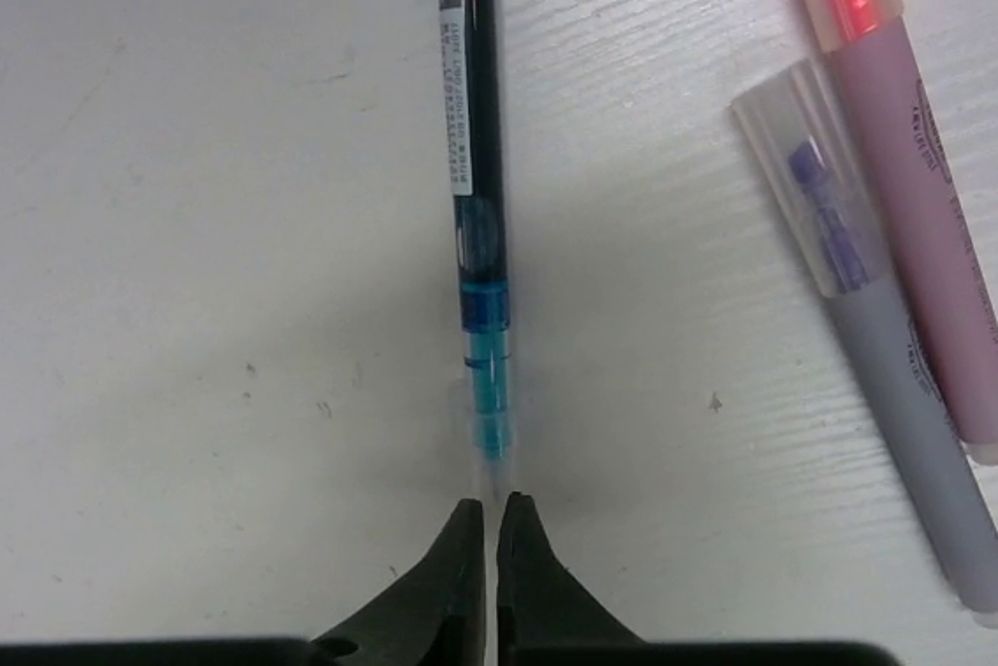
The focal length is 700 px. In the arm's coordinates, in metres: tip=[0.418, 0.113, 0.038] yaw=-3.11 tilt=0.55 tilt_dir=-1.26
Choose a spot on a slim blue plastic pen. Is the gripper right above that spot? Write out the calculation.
Slim blue plastic pen: at (469, 29)
Going straight down, the gripper lands at: (510, 489)
Gap right in the picture ≈ -0.004 m
Gap up in the picture ≈ 0.093 m
Picture right, in the arm's axes = (cos(yaw), sin(yaw)) = (cos(-3.11), sin(-3.11)) = (-1.000, -0.032)
Picture up, in the arm's axes = (-sin(yaw), cos(yaw)) = (0.032, -1.000)
Move = gap right · picture right + gap up · picture up = -0.004 · (-1.000, -0.032) + 0.093 · (0.032, -1.000) = (0.007, -0.093) m
Goal = tip + move = (0.418, 0.113) + (0.007, -0.093) = (0.425, 0.020) m
Length of the move = √(0.007² + (-0.093)²) = 0.093 m
Lined up (within 0.02 m)? 0.093 ≥ 0.02, so no
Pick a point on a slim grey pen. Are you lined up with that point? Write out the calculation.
Slim grey pen: at (789, 117)
Going straight down, the gripper lands at: (510, 489)
Gap right in the picture ≈ 0.052 m
Gap up in the picture ≈ 0.077 m
Picture right, in the arm's axes = (cos(yaw), sin(yaw)) = (cos(-3.11), sin(-3.11)) = (-1.000, -0.032)
Picture up, in the arm's axes = (-sin(yaw), cos(yaw)) = (0.032, -1.000)
Move = gap right · picture right + gap up · picture up = 0.052 · (-1.000, -0.032) + 0.077 · (0.032, -1.000) = (-0.050, -0.079) m
Goal = tip + move = (0.418, 0.113) + (-0.050, -0.079) = (0.368, 0.034) m
Length of the move = √((-0.050)² + (-0.079)²) = 0.093 m
Lined up (within 0.02 m)? 0.093 ≥ 0.02, so no
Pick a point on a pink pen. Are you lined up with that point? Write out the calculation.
Pink pen: at (859, 29)
Going straight down, the gripper lands at: (510, 489)
Gap right in the picture ≈ 0.061 m
Gap up in the picture ≈ 0.090 m
Picture right, in the arm's axes = (cos(yaw), sin(yaw)) = (cos(-3.11), sin(-3.11)) = (-1.000, -0.032)
Picture up, in the arm's axes = (-sin(yaw), cos(yaw)) = (0.032, -1.000)
Move = gap right · picture right + gap up · picture up = 0.061 · (-1.000, -0.032) + 0.090 · (0.032, -1.000) = (-0.058, -0.092) m
Goal = tip + move = (0.418, 0.113) + (-0.058, -0.092) = (0.360, 0.021) m
Length of the move = √((-0.058)² + (-0.092)²) = 0.109 m
Lined up (within 0.02 m)? 0.109 ≥ 0.02, so no
